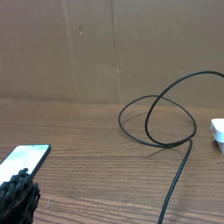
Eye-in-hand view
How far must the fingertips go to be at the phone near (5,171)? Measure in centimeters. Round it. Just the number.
37
